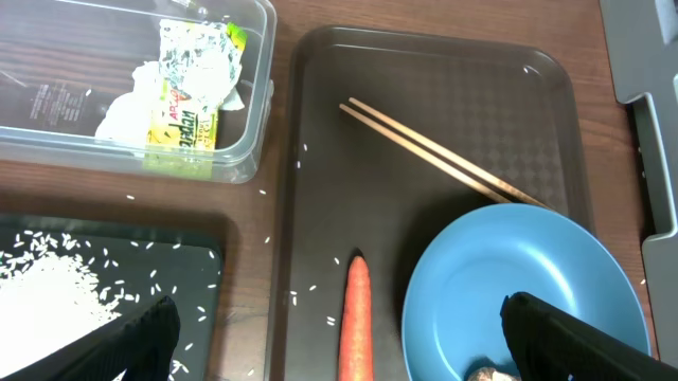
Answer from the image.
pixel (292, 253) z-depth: 30 cm
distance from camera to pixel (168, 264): 29 cm
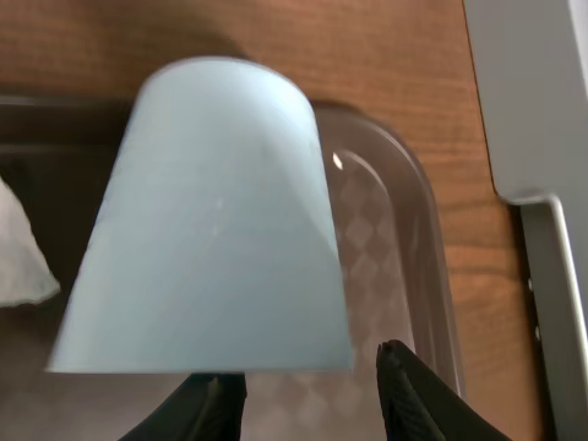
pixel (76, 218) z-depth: 14 cm
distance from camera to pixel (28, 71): 14 cm
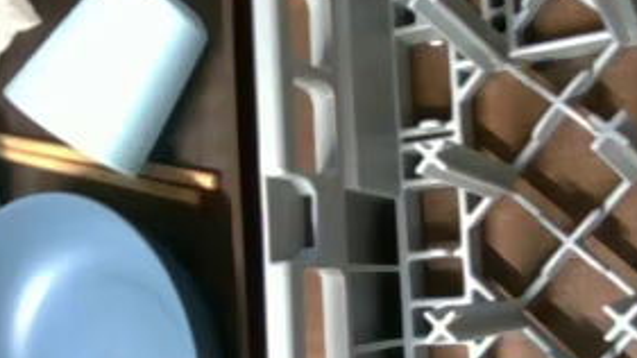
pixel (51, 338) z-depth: 43 cm
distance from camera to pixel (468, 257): 30 cm
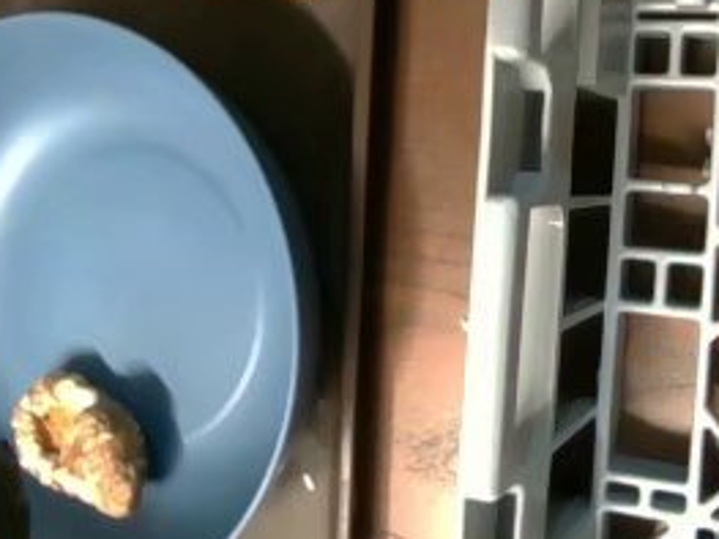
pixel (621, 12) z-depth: 24 cm
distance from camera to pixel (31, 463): 36 cm
